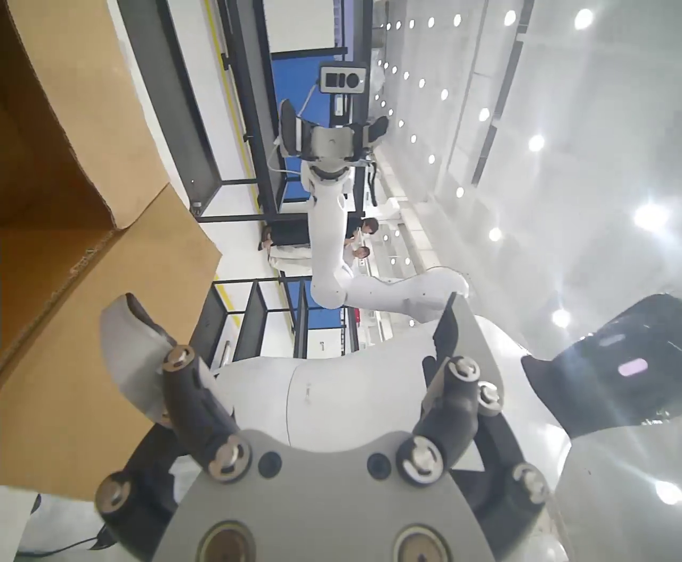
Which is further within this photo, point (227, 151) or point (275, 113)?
point (227, 151)

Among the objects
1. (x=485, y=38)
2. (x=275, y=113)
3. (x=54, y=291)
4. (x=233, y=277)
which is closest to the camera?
(x=54, y=291)

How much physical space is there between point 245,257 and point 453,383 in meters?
2.916

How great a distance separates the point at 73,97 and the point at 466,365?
11.51 inches

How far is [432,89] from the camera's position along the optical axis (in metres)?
5.386

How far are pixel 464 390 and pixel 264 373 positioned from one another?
51.2 centimetres

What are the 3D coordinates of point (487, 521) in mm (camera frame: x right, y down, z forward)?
(37, 54, 54)

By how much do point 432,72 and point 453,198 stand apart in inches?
106.44

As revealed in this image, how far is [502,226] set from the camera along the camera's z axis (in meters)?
4.875

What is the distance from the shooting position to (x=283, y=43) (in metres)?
2.162

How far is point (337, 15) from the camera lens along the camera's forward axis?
2.024m

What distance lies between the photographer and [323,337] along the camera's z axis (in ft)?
16.800

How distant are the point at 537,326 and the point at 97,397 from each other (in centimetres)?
544.3

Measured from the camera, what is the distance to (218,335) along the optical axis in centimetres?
196.3

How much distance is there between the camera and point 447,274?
1.879 ft

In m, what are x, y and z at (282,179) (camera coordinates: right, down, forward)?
(-0.197, -0.477, 1.141)

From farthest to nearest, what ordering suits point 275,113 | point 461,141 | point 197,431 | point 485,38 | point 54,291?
1. point 461,141
2. point 485,38
3. point 275,113
4. point 54,291
5. point 197,431

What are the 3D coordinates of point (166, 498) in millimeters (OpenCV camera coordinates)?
(-45, 61, 68)

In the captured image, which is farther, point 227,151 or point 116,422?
point 227,151

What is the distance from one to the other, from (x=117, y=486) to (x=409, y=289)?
0.585m

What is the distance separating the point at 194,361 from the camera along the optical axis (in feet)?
0.241

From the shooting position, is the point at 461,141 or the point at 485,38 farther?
the point at 461,141

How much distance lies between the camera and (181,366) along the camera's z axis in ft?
0.231
